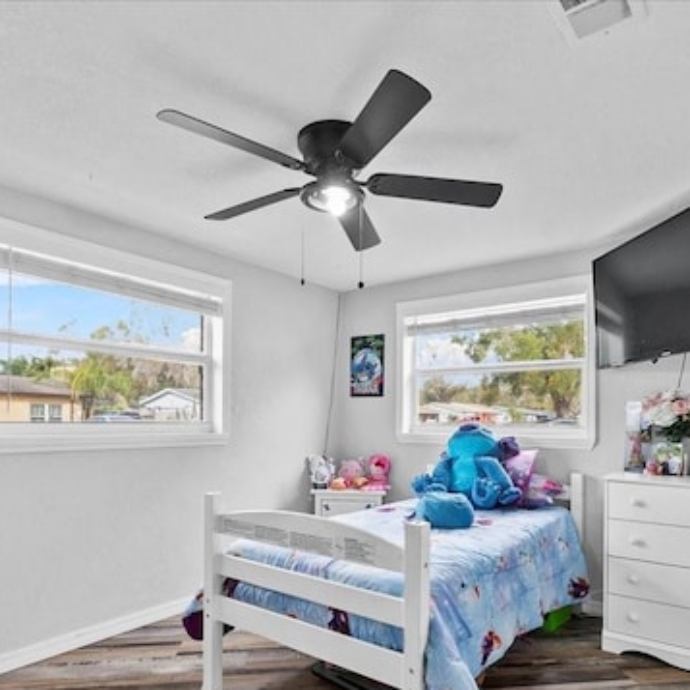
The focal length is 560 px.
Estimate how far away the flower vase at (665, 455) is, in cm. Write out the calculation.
Edge pixels: (644, 453), (686, 453)
Actual size ≈ 21.7 cm
Size in the image = 686 - 644 = 42 px
Distance = focal length × actual size / size in the image = 560 × 21.7 / 42 = 289.3 cm
